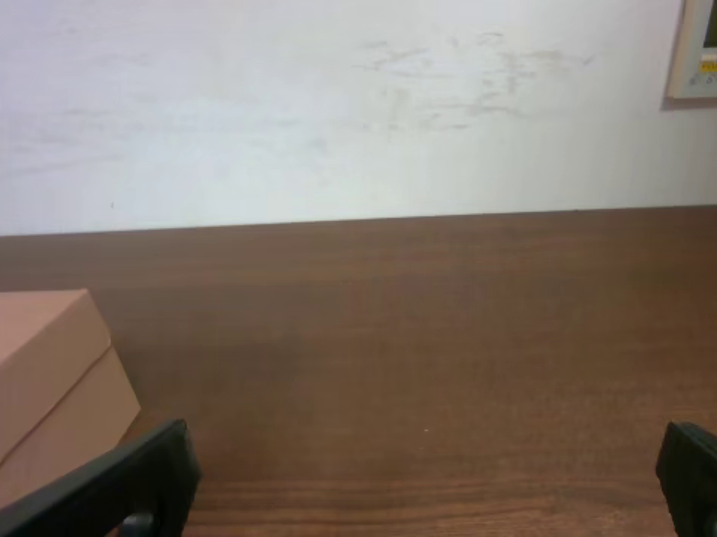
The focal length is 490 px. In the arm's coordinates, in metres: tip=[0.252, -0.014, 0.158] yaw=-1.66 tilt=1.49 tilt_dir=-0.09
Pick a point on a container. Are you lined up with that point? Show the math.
Container: at (24, 390)
Spot straight below the gripper: below the picture
Error right in the picture: about -0.205 m
Error up in the picture: about 0.112 m
Picture right, in the arm's axes = (cos(yaw), sin(yaw)) = (cos(-1.66), sin(-1.66)) = (-0.089, -0.996)
Picture up, in the arm's axes = (-sin(yaw), cos(yaw)) = (0.996, -0.089)
Move = error right * picture right + error up * picture up = -0.205 * (-0.089, -0.996) + 0.112 * (0.996, -0.089) = (0.130, 0.194) m
Target = tip + move = (0.252, -0.014) + (0.130, 0.194) = (0.382, 0.180) m
Distance to move = sqrt(0.130^2 + 0.194^2) = 0.234 m
Lined up (within 0.02 m)? 0.234 >= 0.02, so no
